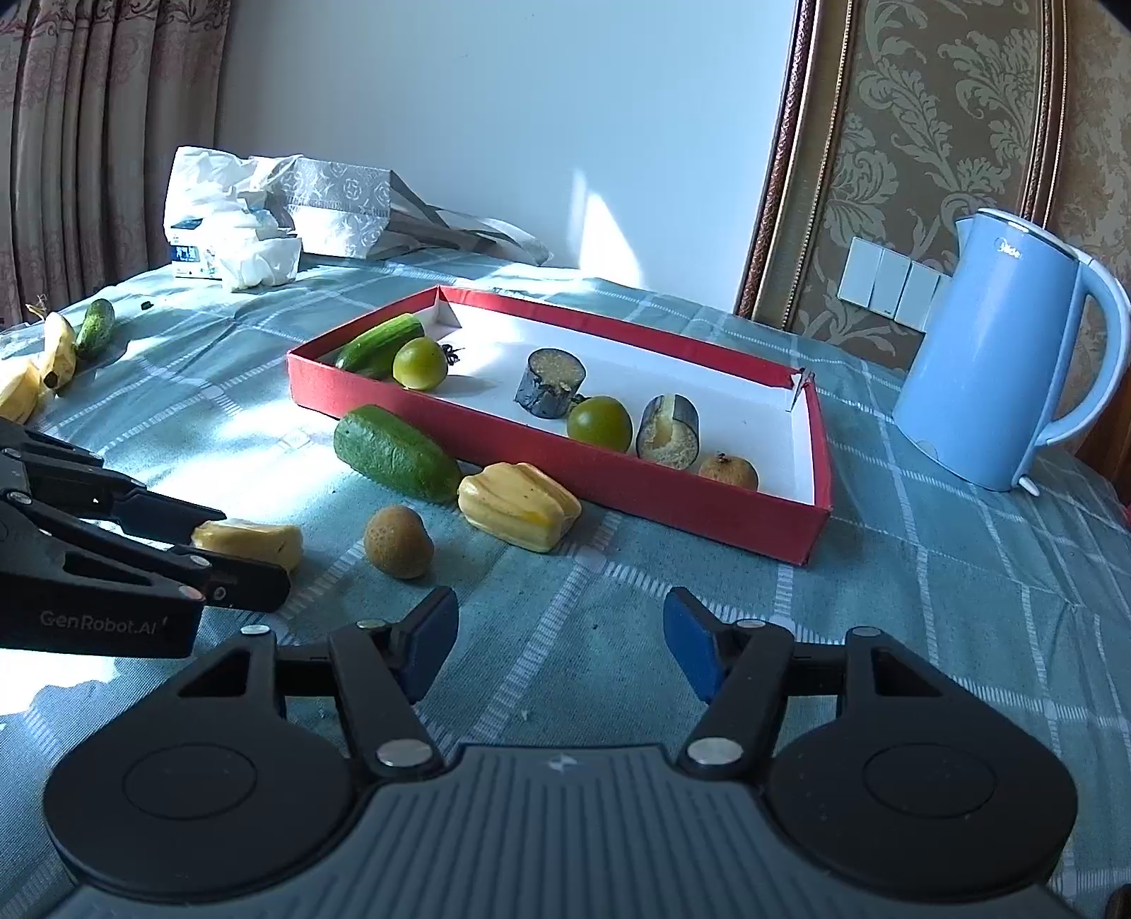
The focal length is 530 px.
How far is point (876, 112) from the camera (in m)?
0.470
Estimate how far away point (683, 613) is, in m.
0.117
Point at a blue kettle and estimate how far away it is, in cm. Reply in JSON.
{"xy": [980, 396], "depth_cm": 33.9}
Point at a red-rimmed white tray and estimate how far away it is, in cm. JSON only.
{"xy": [751, 416], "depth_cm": 36.2}
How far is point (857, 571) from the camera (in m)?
0.245
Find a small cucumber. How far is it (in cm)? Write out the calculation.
Location: (374, 442)
Opposite edges: (381, 484), (415, 428)
Apparent size = sqrt((415 - 381)^2 + (484 - 428)^2) = 66 px
True size: about 3.1 cm
Depth = focal length * true size / apparent size = 530 * 3.1 / 66 = 24.9 cm
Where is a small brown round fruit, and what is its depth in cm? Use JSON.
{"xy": [398, 547], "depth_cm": 19.4}
